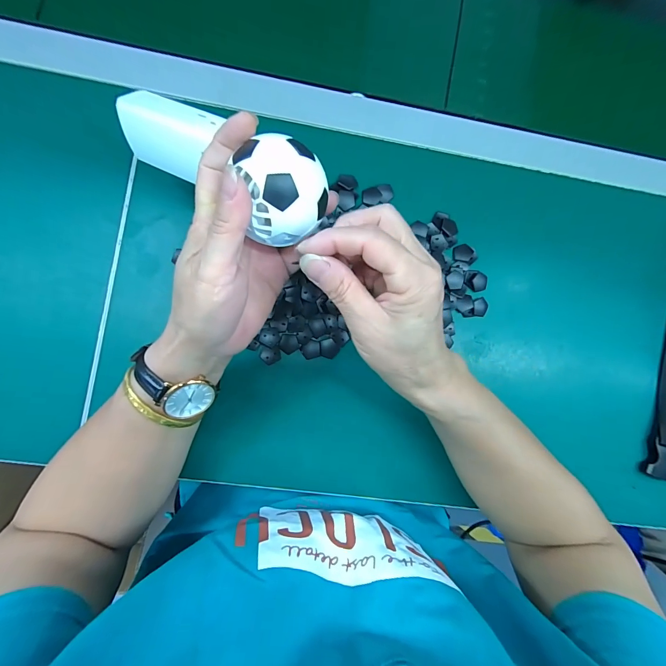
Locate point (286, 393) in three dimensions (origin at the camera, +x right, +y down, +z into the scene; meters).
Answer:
(-0.044, 0.057, 0.313)

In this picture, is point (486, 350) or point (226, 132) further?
point (486, 350)

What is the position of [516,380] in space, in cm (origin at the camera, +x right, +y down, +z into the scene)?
(18.2, 4.7, 32.9)

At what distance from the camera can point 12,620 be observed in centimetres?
16.0

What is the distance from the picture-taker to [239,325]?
223 mm

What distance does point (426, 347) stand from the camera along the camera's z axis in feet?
0.638

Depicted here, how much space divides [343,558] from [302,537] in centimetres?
3.2

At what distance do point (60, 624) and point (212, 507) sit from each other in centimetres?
16.7

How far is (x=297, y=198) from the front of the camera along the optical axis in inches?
7.38

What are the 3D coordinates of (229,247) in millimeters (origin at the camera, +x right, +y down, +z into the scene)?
(-57, -47, 183)

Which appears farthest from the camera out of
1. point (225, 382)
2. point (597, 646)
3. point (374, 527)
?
point (225, 382)

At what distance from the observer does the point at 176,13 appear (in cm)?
41.7

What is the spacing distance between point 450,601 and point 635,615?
103 millimetres

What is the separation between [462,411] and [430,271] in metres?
0.099

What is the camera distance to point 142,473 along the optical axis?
0.231m

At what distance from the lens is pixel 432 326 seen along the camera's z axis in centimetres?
19.0

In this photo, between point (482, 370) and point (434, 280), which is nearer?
point (434, 280)

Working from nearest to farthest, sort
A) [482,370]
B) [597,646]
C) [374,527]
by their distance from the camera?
[597,646] → [374,527] → [482,370]

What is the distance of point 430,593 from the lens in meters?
0.203

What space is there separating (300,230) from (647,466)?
1.338 feet

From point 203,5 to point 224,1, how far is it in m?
0.034

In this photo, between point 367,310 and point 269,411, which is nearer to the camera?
point 367,310

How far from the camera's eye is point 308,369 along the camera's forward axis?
0.315m
